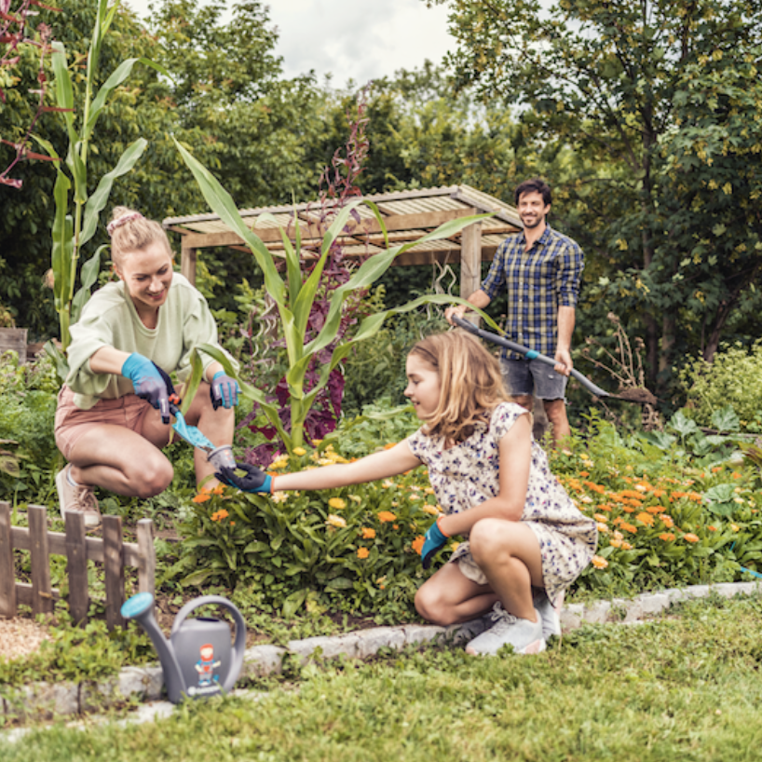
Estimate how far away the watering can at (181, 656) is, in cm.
207.4
